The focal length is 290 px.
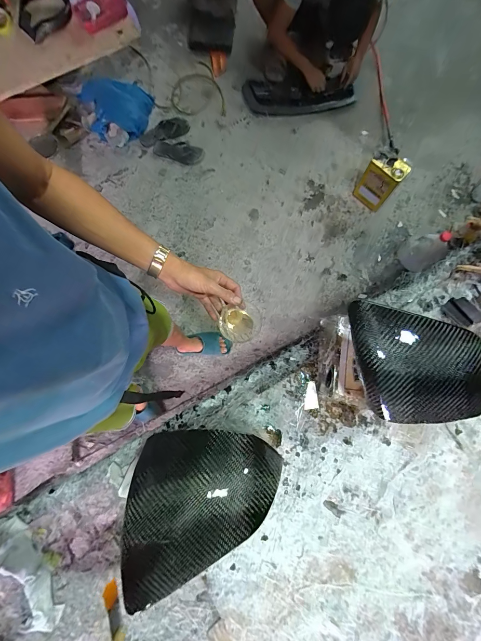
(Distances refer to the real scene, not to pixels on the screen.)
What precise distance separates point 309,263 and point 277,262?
0.520 ft

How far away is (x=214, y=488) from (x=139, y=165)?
1.631 m

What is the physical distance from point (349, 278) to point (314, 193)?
0.482 m

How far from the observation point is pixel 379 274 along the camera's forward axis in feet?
4.700

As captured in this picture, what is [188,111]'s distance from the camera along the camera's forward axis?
1.592 metres

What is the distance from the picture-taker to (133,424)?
124.8 cm

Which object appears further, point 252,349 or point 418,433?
point 252,349

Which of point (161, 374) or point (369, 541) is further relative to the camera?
point (161, 374)

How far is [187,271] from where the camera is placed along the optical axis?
48.4cm

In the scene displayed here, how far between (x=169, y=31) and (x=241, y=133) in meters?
0.885

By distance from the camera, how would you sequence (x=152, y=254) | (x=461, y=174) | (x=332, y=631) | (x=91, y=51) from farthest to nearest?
(x=461, y=174)
(x=91, y=51)
(x=332, y=631)
(x=152, y=254)

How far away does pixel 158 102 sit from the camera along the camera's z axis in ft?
5.228

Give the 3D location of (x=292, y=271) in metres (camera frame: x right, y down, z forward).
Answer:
(0.253, -0.240, 1.425)

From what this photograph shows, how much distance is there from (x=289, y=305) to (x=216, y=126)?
1.052 metres

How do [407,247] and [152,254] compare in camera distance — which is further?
[407,247]

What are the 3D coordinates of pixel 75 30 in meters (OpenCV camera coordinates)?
(-0.711, -1.244, 1.250)

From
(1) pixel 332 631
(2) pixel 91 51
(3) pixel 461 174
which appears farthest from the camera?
(3) pixel 461 174

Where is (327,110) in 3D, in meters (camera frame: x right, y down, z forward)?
(0.454, -1.097, 1.520)

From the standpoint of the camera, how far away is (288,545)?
55.7 cm

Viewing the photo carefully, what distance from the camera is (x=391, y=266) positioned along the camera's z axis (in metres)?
1.424

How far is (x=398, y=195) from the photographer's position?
1470 mm

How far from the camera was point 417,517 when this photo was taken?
0.576m

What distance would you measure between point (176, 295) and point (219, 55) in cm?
137.5
